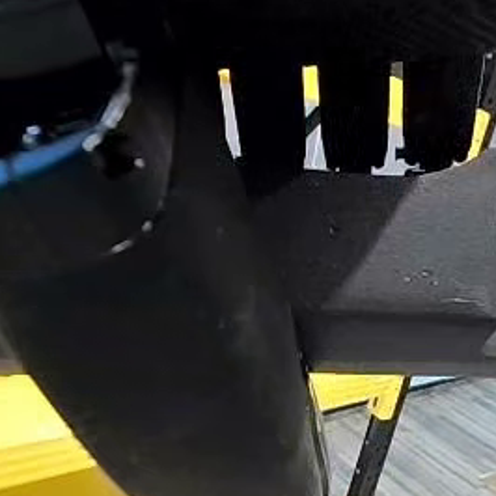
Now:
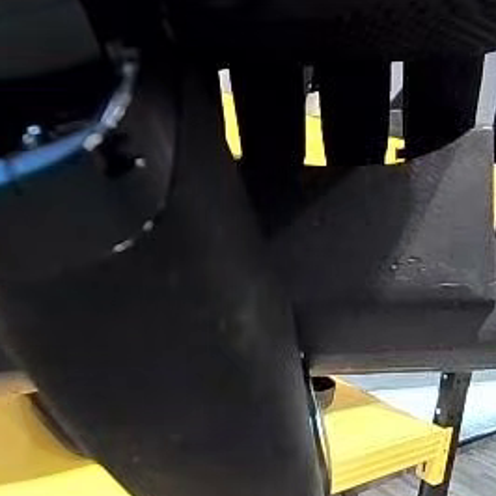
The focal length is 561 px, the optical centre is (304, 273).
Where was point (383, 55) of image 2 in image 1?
on the gripper
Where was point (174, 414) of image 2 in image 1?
on the gripper
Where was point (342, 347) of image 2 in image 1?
on the gripper
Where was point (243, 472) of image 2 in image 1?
on the gripper
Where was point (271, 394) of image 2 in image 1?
on the gripper
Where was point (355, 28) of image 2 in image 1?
on the gripper
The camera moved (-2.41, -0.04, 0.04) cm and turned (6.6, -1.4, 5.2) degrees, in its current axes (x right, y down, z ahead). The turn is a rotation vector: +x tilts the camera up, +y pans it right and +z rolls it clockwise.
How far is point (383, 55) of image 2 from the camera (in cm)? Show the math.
In image 1: it moves with the camera, so can't triangulate
Depth by eye ≈ 7.0 cm
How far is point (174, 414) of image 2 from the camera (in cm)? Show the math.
In image 1: it moves with the camera, so can't triangulate
Depth by eye ≈ 6.7 cm
